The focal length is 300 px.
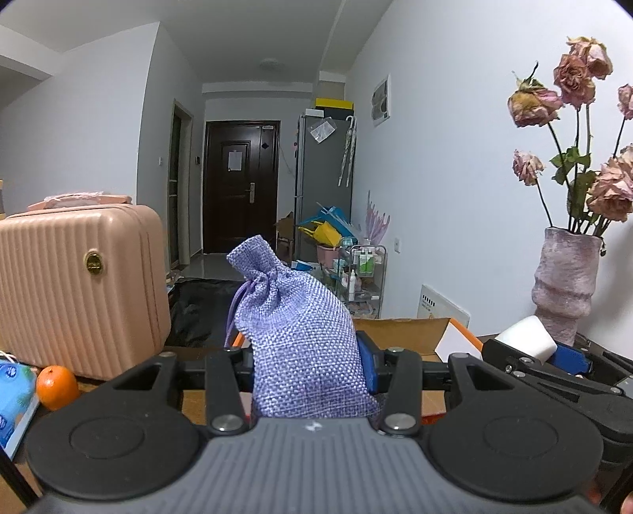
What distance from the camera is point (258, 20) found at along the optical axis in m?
2.082

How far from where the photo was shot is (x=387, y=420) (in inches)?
2.39

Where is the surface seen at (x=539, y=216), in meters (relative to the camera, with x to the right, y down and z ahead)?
(0.653, -0.138, 0.670)

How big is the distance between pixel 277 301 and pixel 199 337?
3.404 feet

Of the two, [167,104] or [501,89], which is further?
[167,104]

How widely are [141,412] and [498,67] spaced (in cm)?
121.3

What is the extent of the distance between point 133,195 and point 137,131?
574 millimetres

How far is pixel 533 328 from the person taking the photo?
161 mm

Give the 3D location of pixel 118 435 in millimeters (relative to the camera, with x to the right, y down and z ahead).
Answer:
(-42, 37, 45)

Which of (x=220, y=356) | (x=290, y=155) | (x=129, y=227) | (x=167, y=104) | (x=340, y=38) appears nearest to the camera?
(x=220, y=356)

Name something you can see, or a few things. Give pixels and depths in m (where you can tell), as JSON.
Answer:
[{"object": "small orange fruit", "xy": [55, 385]}, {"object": "ribbed pink hard-shell case", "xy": [79, 288], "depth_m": 0.269}]

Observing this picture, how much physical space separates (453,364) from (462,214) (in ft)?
3.841

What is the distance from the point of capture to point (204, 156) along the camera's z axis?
4209 mm

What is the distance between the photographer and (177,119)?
316.1 cm

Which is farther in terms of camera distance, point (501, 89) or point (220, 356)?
point (501, 89)

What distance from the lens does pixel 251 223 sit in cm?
458.3

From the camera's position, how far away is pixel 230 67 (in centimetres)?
318.5

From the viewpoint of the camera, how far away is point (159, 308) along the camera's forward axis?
378 millimetres
